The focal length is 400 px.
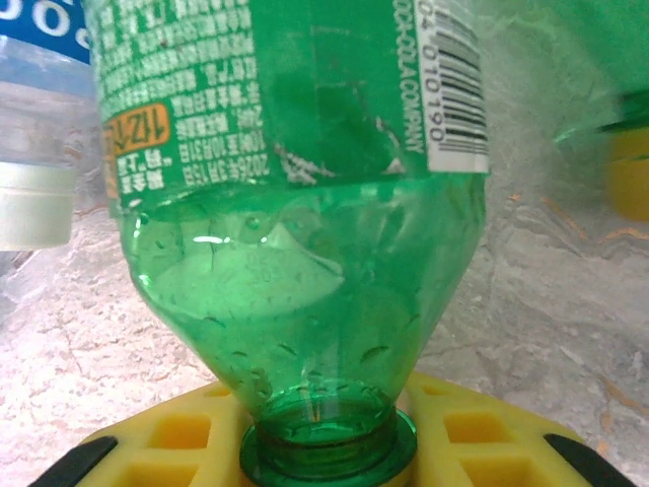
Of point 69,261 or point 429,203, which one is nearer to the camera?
point 429,203

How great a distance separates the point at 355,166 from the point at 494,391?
8.1 cm

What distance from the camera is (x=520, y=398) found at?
101mm

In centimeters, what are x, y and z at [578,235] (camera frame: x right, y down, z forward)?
(6.1, -0.2, 9.5)

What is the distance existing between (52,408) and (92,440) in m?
0.101

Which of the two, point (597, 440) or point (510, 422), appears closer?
point (510, 422)

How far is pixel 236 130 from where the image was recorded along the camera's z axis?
0.048 m

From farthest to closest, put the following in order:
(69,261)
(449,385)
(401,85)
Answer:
(69,261)
(449,385)
(401,85)

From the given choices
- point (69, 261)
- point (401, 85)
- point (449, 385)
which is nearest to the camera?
point (401, 85)

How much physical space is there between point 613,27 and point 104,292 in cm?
15.9

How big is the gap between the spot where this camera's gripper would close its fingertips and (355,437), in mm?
33

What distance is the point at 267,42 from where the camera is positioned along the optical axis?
47mm

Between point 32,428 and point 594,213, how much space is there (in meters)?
0.193

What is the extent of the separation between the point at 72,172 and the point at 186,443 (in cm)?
7.2

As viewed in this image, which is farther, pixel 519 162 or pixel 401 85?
pixel 519 162

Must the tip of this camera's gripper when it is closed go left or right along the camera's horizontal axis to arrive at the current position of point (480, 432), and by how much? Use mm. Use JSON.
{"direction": "right", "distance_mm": 27}

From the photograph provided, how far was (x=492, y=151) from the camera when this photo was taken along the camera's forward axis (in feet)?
0.322

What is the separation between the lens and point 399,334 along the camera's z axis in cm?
6.0

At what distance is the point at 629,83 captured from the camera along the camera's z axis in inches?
3.52

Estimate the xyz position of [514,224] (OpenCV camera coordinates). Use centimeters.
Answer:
(4.7, -0.5, 9.8)

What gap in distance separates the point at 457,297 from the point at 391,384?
1.84 inches

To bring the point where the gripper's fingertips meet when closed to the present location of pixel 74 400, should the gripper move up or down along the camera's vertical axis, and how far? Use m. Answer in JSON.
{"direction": "down", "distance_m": 0.019}

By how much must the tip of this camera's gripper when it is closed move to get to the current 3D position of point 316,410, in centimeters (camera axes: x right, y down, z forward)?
(-0.2, -1.0, -3.4)

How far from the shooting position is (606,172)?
0.092m

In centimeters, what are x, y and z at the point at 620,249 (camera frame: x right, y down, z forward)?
(7.0, 0.1, 9.3)

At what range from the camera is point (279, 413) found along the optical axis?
61 millimetres

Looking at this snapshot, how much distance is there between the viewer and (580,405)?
3.84 inches
